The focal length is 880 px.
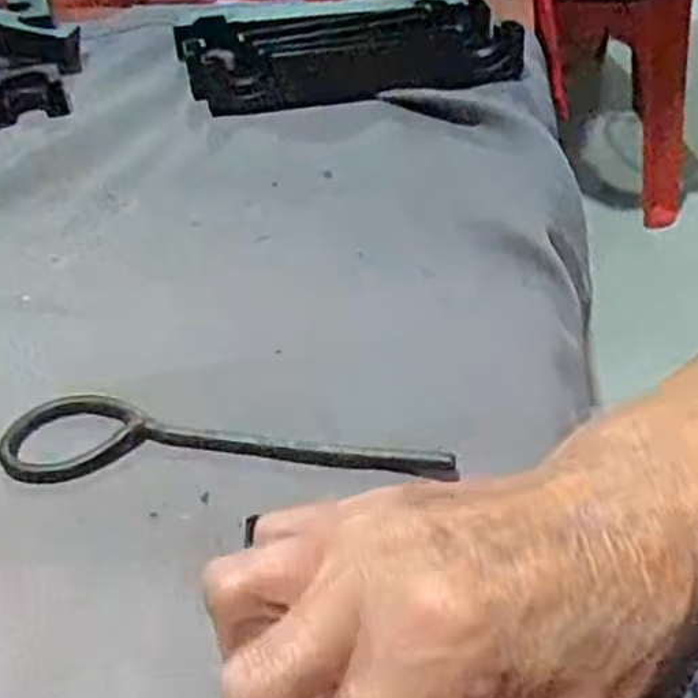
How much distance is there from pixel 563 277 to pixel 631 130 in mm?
1309

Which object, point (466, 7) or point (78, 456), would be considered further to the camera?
point (466, 7)

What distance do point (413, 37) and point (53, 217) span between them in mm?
246

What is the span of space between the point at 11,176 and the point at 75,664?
1.007 ft

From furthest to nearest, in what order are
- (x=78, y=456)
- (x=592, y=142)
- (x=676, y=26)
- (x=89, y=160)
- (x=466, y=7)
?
(x=592, y=142) → (x=676, y=26) → (x=466, y=7) → (x=89, y=160) → (x=78, y=456)

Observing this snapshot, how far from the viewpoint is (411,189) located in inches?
18.12

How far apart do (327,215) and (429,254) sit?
0.061m

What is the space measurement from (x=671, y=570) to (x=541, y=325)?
0.621 ft

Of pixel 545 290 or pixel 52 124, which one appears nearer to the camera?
pixel 545 290

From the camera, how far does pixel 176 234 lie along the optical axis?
1.487 ft

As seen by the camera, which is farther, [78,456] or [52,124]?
[52,124]

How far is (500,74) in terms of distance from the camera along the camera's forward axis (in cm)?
55.8

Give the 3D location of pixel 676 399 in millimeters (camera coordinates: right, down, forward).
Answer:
(98, 15, 268)

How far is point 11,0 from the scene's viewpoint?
0.603 m

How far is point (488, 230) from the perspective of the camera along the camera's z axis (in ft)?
1.404

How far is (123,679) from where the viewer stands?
278 mm

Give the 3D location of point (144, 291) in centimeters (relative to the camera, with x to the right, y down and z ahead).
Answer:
(-9.9, -2.8, 41.9)

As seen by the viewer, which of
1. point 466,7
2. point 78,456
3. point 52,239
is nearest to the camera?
point 78,456

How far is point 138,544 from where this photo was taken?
1.021 ft

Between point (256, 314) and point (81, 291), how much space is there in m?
0.087

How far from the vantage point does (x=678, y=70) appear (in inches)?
54.51

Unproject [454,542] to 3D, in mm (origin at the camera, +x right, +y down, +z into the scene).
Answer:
(25, 46, 209)

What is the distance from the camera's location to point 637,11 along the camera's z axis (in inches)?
50.26
